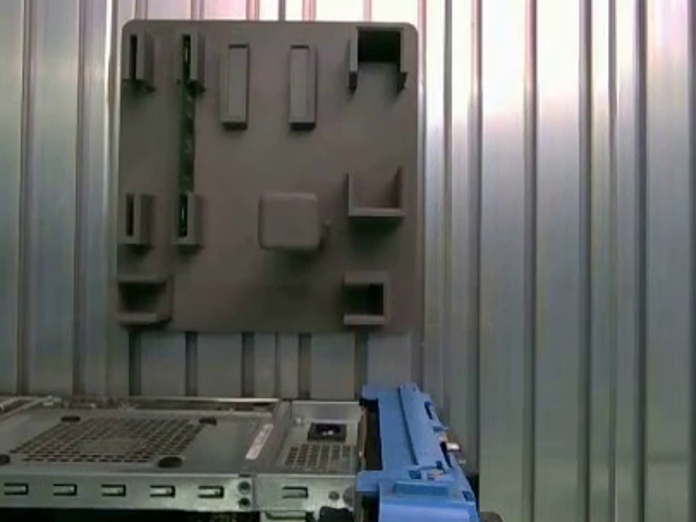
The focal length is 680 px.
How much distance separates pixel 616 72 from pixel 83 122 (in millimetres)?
382

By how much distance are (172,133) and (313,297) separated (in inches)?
5.87

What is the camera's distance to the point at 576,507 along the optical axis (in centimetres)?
47.8

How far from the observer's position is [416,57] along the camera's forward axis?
0.462m

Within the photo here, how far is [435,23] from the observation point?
481 mm

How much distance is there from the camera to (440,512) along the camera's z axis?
12.6 centimetres

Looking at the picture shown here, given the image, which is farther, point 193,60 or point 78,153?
point 78,153

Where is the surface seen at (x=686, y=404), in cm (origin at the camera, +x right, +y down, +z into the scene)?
(24.2, 10.3, 47.7)

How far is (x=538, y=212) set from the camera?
0.479m

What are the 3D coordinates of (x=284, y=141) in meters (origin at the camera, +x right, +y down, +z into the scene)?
(-0.043, -0.082, 0.467)

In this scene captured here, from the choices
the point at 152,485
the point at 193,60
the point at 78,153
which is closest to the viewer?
the point at 152,485

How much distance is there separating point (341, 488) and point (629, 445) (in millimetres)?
266

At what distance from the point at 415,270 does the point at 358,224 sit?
0.166 feet

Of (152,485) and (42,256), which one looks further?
(42,256)

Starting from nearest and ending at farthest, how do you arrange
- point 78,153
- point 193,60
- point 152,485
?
point 152,485 < point 193,60 < point 78,153

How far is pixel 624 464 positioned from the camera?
0.477 meters

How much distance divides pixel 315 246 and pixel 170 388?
20.3cm

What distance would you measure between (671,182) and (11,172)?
47.0cm

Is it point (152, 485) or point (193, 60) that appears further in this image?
point (193, 60)

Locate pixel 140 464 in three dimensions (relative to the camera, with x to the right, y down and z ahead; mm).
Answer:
(-97, 95, 321)

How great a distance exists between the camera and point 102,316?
483 mm

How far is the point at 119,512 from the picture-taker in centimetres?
31.8

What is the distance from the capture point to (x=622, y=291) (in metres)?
0.478
